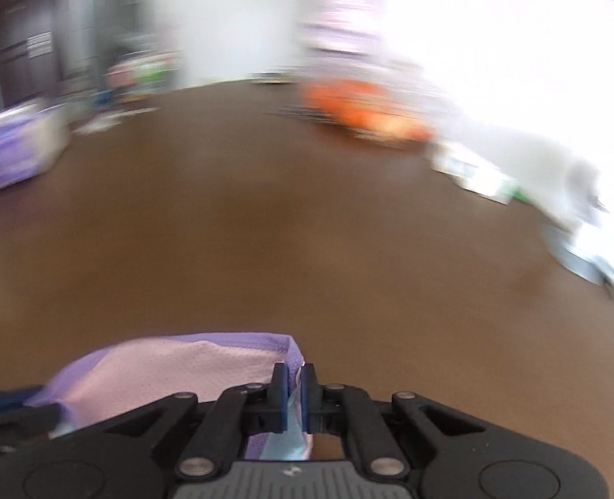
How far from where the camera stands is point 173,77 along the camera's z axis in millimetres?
1555

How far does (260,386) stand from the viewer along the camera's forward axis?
100 mm

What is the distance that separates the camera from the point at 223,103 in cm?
48.9

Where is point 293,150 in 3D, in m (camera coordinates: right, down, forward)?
(-0.016, -0.118, 0.373)

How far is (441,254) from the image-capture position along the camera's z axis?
26.6cm

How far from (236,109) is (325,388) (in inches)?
18.56

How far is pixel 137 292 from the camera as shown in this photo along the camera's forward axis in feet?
0.667

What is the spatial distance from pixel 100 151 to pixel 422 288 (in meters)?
0.415

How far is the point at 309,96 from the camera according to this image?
0.462 m

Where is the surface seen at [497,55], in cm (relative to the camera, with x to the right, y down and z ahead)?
(28.1, -30.1, 35.8)

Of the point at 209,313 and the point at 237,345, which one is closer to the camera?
the point at 237,345

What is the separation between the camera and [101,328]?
178mm

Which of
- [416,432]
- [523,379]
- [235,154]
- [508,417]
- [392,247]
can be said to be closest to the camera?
[416,432]

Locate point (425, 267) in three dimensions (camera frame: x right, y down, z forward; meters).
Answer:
(0.096, 0.013, 0.251)

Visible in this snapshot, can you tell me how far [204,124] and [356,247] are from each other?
298mm

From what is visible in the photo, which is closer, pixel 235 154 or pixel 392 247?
pixel 392 247

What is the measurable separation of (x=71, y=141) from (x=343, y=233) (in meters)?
0.440

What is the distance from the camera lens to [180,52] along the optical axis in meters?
1.371

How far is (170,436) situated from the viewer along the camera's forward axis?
0.061 meters

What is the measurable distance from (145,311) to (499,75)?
1.741 ft

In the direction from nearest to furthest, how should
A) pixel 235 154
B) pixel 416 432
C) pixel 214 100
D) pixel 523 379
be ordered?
pixel 416 432 < pixel 523 379 < pixel 235 154 < pixel 214 100

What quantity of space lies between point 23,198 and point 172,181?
0.208 m

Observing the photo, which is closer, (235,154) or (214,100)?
(235,154)
